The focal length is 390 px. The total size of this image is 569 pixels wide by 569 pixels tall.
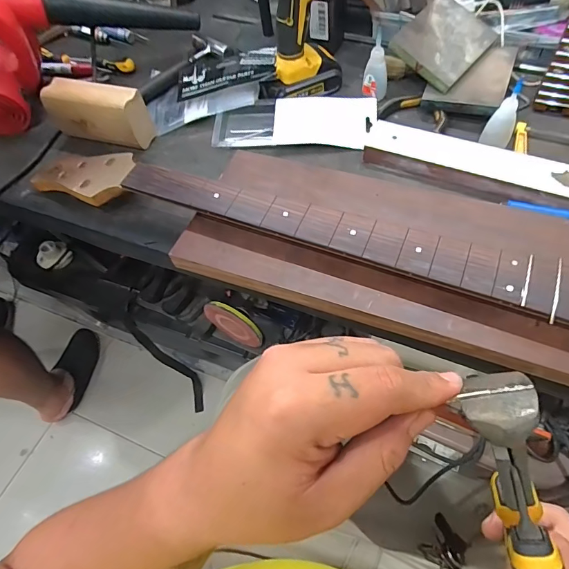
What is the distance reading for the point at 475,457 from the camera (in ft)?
2.036

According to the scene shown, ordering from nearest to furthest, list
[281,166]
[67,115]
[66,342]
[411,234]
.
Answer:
1. [411,234]
2. [281,166]
3. [67,115]
4. [66,342]

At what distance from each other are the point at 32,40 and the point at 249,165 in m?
0.337

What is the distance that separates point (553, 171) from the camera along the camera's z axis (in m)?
0.423

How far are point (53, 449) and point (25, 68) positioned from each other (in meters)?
1.078

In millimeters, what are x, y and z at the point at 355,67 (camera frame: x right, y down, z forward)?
(109, -329, 604)

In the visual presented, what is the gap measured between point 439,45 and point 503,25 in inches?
4.83

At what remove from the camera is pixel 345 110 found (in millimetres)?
536

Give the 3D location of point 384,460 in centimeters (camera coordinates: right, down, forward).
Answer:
(4.5, 7.9, 16.7)

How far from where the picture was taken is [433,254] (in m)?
0.356

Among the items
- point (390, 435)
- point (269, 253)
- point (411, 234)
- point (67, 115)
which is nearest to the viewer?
point (390, 435)

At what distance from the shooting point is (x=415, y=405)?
0.543 feet

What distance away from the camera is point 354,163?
49.9 cm

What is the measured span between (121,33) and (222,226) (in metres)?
0.479

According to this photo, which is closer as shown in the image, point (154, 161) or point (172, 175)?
point (172, 175)

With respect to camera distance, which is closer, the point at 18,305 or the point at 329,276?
the point at 329,276

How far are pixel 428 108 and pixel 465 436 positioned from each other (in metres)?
0.530

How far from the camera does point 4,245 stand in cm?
129.3

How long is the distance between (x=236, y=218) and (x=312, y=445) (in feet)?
0.935

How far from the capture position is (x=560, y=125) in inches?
19.48

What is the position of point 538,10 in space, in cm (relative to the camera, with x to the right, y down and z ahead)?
(35.8, -38.4, 54.9)

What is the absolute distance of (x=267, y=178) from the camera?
454mm
